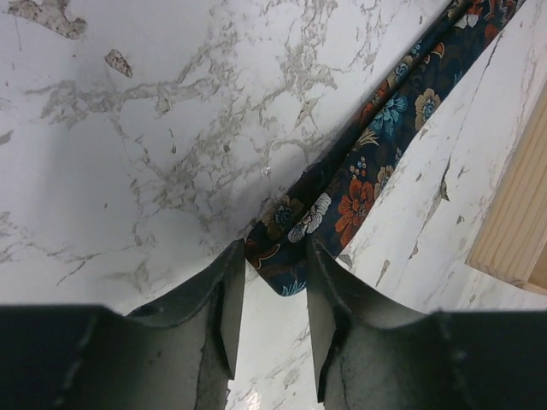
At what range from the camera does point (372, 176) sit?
0.163 metres

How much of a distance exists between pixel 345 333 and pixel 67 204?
3.91 inches

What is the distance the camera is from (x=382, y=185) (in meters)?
0.170

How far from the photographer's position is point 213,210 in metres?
0.144

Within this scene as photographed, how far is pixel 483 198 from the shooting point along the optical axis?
296 millimetres

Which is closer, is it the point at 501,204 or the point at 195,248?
the point at 195,248

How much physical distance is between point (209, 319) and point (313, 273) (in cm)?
5.1

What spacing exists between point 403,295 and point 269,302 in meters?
0.135

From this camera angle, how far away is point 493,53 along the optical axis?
23.4 cm

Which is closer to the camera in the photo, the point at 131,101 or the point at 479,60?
the point at 131,101

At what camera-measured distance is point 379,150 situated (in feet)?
0.545

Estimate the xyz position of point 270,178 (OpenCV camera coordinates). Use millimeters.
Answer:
(-4, -13, 156)

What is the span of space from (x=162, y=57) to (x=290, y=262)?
95mm

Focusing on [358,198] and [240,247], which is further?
[358,198]

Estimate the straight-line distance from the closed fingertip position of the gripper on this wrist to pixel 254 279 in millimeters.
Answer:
29

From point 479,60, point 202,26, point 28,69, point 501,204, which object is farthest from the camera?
point 501,204

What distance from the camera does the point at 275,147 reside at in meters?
0.152

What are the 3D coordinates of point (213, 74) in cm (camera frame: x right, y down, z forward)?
(-2.5, -5.0, 12.6)

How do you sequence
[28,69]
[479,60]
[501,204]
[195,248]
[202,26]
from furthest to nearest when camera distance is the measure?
[501,204]
[479,60]
[195,248]
[202,26]
[28,69]

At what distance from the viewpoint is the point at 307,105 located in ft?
0.509

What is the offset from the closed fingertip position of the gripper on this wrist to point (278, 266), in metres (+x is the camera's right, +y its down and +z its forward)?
(0.002, 0.008, -0.001)

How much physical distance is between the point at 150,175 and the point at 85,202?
0.078 feet

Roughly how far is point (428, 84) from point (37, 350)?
0.654 ft

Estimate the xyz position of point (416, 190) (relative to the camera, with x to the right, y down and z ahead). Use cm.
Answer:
(9.5, -1.1, 22.9)

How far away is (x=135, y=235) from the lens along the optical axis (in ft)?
0.418

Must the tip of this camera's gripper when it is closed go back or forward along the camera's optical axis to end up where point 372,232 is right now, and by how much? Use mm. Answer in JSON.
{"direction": "forward", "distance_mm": 65}

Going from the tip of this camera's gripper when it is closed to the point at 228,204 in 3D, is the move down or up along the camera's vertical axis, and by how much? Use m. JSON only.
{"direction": "up", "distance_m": 0.019}
